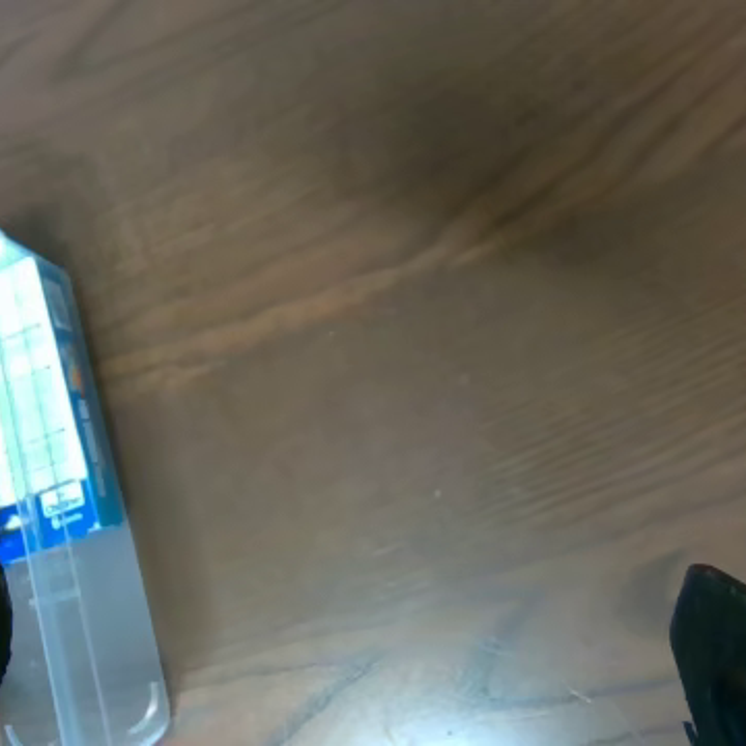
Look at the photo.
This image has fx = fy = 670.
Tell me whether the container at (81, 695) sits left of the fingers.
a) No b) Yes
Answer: b) Yes
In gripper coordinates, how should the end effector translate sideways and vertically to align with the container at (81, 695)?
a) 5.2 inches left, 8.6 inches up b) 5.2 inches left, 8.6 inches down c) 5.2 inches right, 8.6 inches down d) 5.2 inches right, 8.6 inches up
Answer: b) 5.2 inches left, 8.6 inches down
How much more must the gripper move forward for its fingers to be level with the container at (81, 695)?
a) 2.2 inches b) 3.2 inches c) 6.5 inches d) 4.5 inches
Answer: c) 6.5 inches
